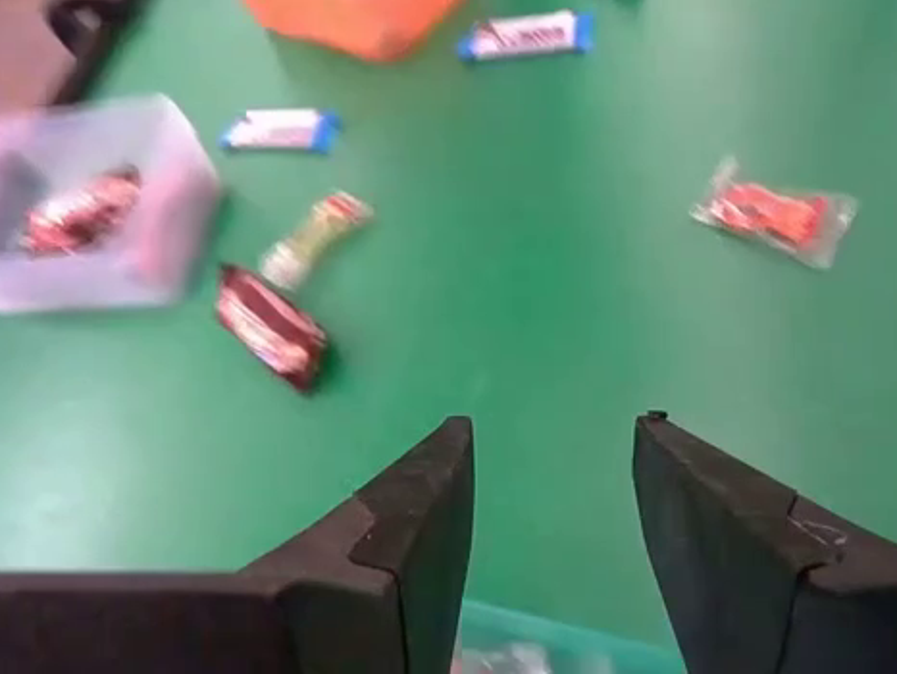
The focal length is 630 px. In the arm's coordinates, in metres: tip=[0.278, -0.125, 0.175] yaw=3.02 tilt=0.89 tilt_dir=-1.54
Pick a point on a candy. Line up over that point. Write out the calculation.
Candy: pixel (559, 31)
Where the gripper would land: (605, 591)
Gap right in the image ≈ -0.001 m
Gap up in the image ≈ 0.362 m
Image right, in the arm's axes = (cos(yaw), sin(yaw)) = (cos(3.02), sin(3.02)) = (-0.993, 0.121)
Image up, in the arm's axes = (-sin(yaw), cos(yaw)) = (-0.121, -0.993)
Move = gap right · image right + gap up · image up = -0.001 · (-0.993, 0.121) + 0.362 · (-0.121, -0.993) = (-0.043, -0.360) m
Target = tip + move = (0.278, -0.125) + (-0.043, -0.360) = (0.235, -0.485) m
Length of the move = √((-0.043)² + (-0.360)²) = 0.363 m
Lined up to begin with (within 0.02 m)? 0.363 ≥ 0.02, so no
